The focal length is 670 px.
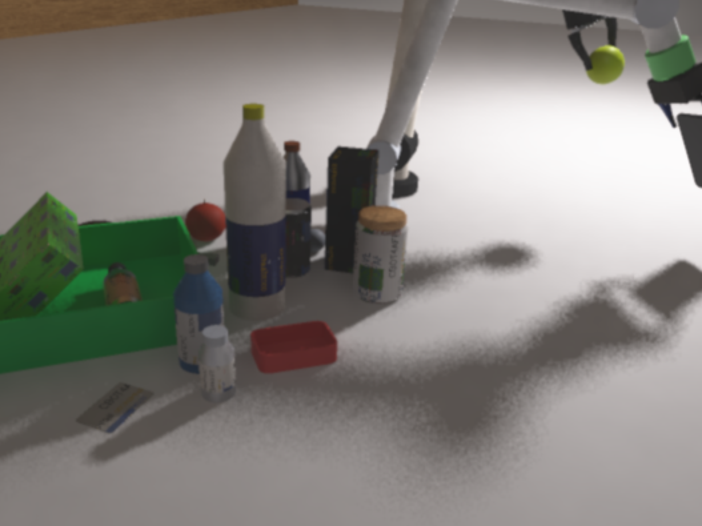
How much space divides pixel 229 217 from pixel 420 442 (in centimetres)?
40.8

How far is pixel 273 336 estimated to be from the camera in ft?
3.06

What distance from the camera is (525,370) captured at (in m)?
0.92

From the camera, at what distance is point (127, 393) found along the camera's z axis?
2.691 ft

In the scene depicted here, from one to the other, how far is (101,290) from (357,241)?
418 mm

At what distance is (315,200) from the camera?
1476 millimetres

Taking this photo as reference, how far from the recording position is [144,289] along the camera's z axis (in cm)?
106.3

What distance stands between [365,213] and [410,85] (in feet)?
1.10

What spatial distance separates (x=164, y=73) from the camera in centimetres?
276.3

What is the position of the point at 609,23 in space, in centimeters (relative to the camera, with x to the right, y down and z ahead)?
(49.8, -46.3, 134.6)

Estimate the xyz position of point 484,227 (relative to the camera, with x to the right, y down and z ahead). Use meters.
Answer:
(0.268, -0.072, 1.377)

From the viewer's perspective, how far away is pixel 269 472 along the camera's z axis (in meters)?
0.71

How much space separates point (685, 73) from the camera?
115.4 cm

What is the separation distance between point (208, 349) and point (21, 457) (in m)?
0.23
